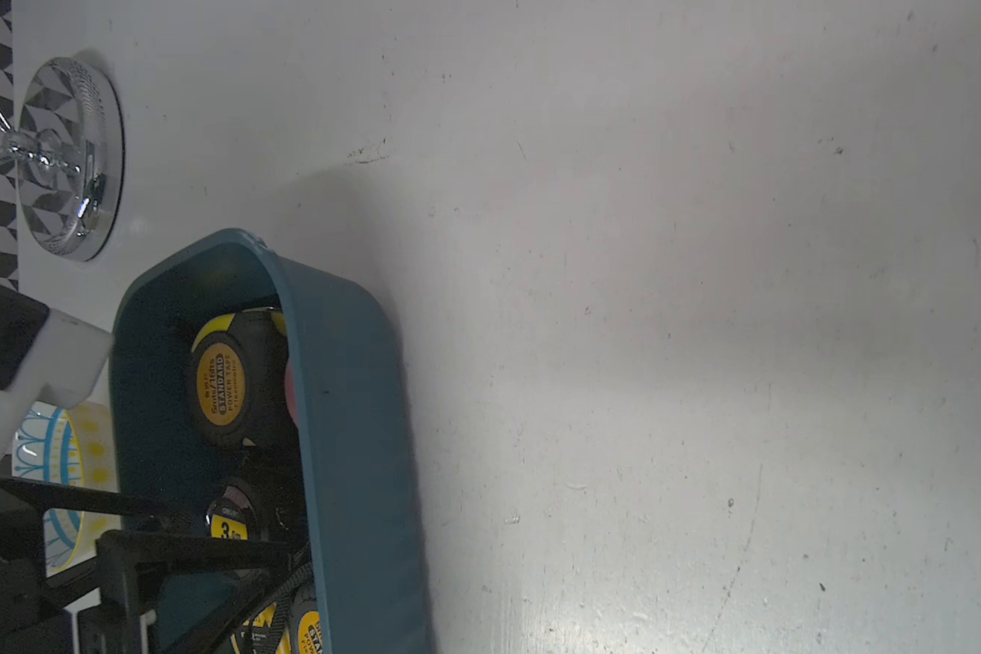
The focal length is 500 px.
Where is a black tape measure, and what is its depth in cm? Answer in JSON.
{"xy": [238, 351], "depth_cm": 26.5}
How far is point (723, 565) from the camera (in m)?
0.18
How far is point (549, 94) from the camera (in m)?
0.21
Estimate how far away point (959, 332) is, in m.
0.15
